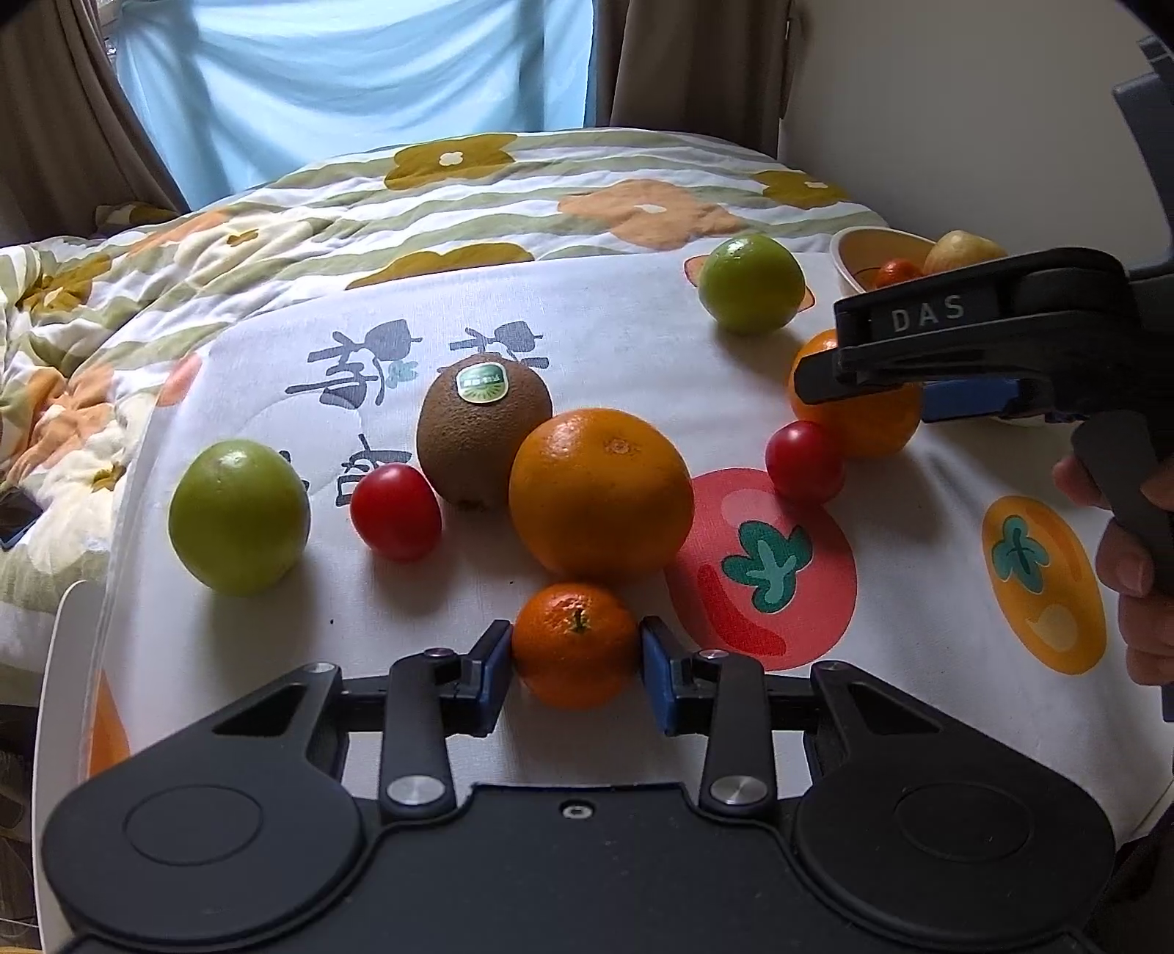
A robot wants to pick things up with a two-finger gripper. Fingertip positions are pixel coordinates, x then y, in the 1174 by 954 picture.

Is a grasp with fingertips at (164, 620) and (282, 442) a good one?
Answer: Yes

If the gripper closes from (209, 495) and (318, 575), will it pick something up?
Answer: Yes

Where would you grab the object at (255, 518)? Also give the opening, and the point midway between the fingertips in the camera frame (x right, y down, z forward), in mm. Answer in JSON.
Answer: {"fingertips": [[197, 608], [308, 470]], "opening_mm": 68, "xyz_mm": [-116, 10, 172]}

